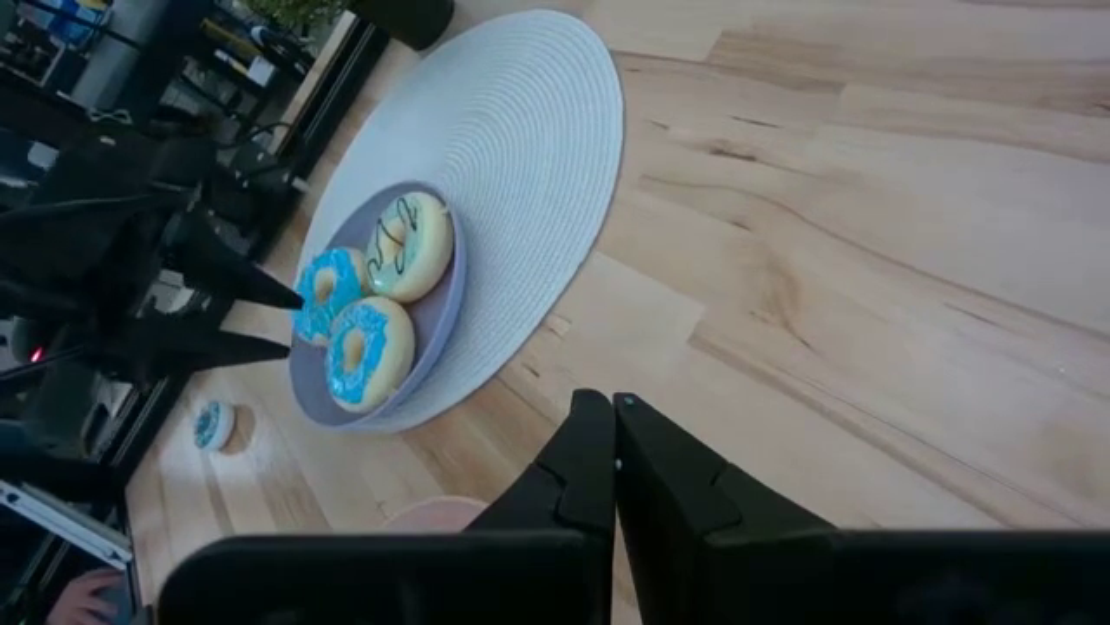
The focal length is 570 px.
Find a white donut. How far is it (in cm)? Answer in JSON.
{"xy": [372, 348], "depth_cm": 37.8}
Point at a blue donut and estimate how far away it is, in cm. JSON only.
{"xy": [333, 285], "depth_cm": 44.4}
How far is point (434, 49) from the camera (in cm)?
55.7
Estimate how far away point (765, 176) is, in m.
0.287
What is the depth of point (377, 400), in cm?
37.4
